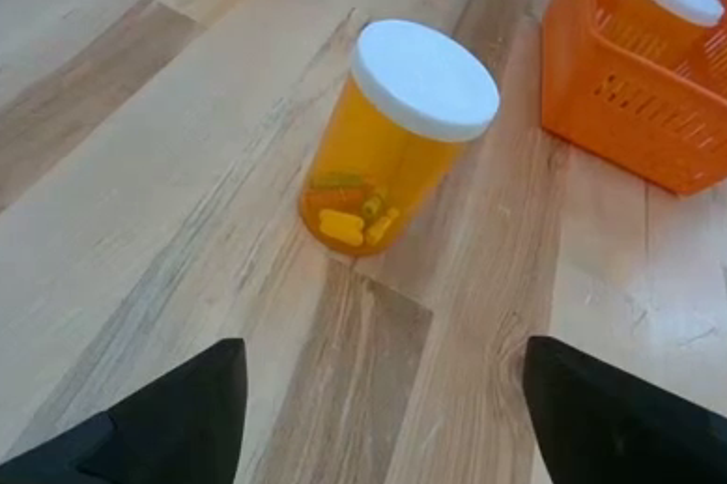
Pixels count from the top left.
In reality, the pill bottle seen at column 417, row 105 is four centimetres wide.
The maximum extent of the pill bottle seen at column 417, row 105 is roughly eight centimetres.
